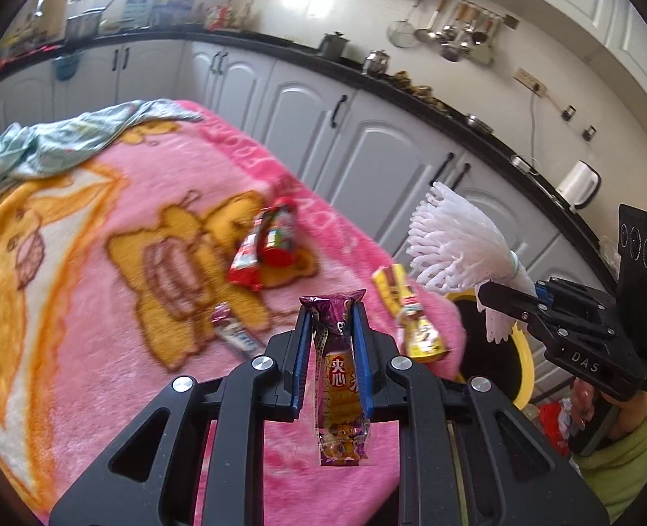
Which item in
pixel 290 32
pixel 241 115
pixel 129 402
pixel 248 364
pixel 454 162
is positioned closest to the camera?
pixel 248 364

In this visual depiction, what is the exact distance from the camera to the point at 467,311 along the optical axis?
48.6cm

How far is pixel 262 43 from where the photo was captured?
30.27 inches

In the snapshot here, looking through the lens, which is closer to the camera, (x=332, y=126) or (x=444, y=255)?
(x=444, y=255)

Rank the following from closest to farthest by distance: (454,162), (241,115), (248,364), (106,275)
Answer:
(248,364) < (106,275) < (454,162) < (241,115)

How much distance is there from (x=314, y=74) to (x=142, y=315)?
0.927 meters

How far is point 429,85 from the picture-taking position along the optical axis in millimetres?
984

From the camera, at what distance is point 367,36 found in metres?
0.994

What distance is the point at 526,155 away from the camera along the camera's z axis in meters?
0.872

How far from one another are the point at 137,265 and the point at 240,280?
10.6cm

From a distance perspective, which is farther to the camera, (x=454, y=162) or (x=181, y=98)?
(x=181, y=98)

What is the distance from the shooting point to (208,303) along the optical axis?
8.34 inches

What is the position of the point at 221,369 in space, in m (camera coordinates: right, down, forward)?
(-0.079, 0.082, 0.179)

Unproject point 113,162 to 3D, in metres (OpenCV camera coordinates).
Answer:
(-0.319, -0.147, 0.276)

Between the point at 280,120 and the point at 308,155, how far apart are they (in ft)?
0.657

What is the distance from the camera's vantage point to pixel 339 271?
0.986 ft

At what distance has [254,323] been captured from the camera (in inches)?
8.56

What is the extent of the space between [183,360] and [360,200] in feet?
2.732

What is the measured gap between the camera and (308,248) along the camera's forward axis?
0.309 m

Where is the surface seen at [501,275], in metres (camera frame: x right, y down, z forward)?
(0.123, 0.010, 0.150)

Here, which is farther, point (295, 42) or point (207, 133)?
point (295, 42)

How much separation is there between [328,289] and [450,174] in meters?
0.624

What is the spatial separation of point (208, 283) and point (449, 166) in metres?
0.725
